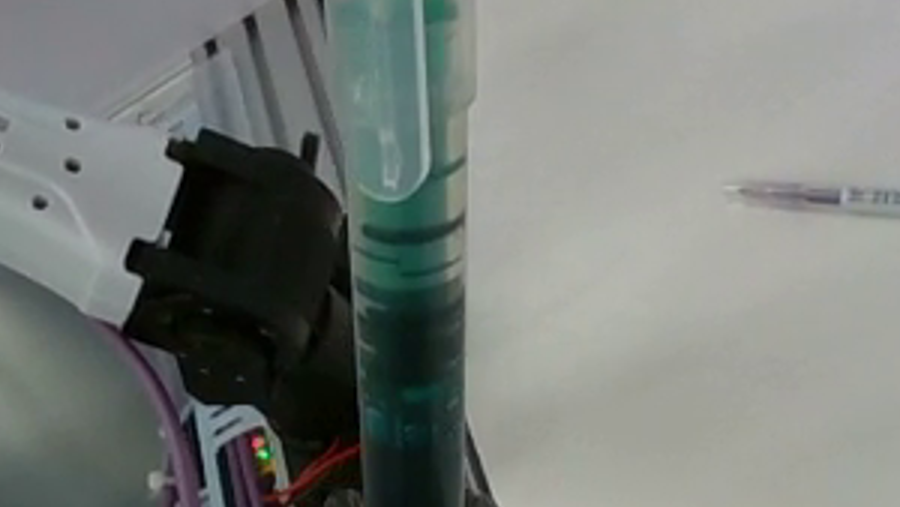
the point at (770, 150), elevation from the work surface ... 0.000 m
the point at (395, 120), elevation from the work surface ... 0.356 m
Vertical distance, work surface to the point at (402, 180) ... 0.351 m
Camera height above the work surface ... 0.413 m
